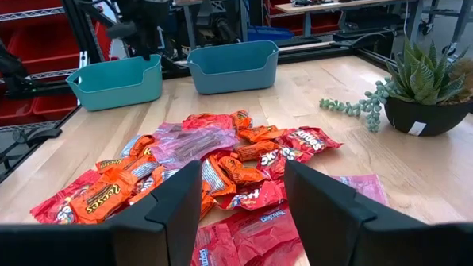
Would advancing the gripper 100 mm along its pointing direction leave the fingertips short of the point level with the small green potted plant at (424,95)? Return a boolean. True
For the small green potted plant at (424,95) to reach the candy at (52,211), which vertical direction in the image does it need to move? down
which way does the small green potted plant at (424,95) need to move to get to the candy at (52,211)? left or right? left
In this image, would the orange wrapper at (246,175) be right or left of the small green potted plant at (424,95)? left
So in this shot, is the small green potted plant at (424,95) right or left of the pink wrapper at (184,146)? right
To land on the small green potted plant at (424,95), should the orange wrapper at (246,175) move up or down on screen? up
With the pink wrapper at (184,146) as the fixed target, is the small green potted plant at (424,95) moved down or up in the image? down
